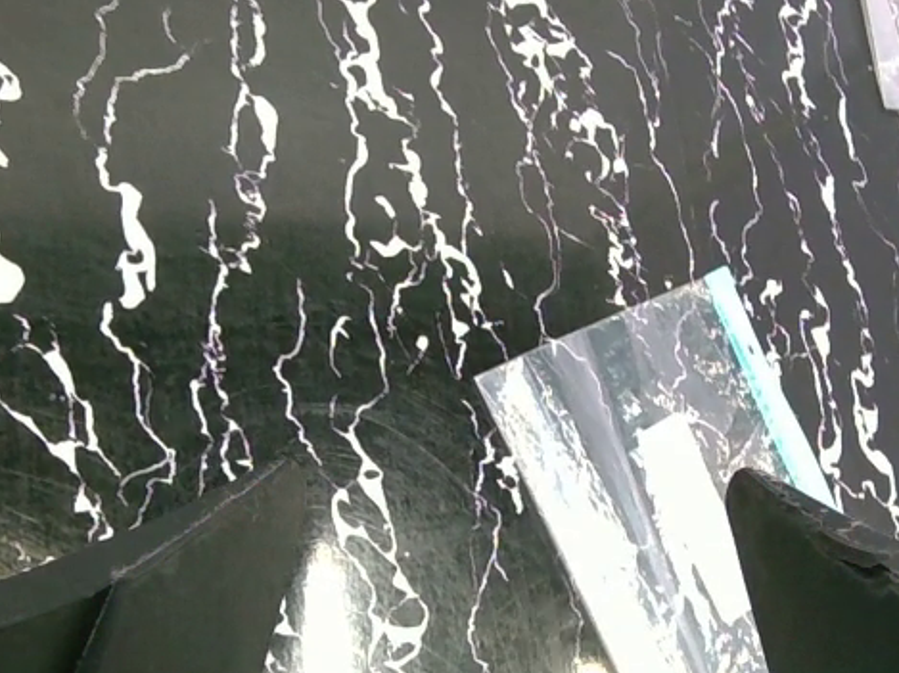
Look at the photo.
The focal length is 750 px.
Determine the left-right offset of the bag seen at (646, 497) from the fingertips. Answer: Right by 2.6 in.
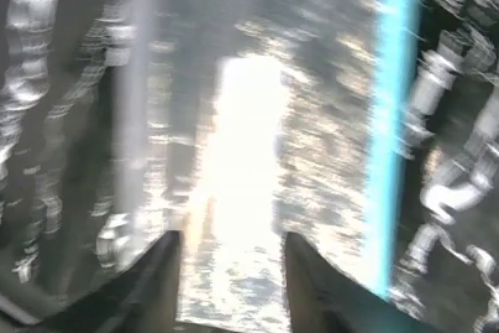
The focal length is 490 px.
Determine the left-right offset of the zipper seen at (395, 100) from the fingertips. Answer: Right by 3.5 in.
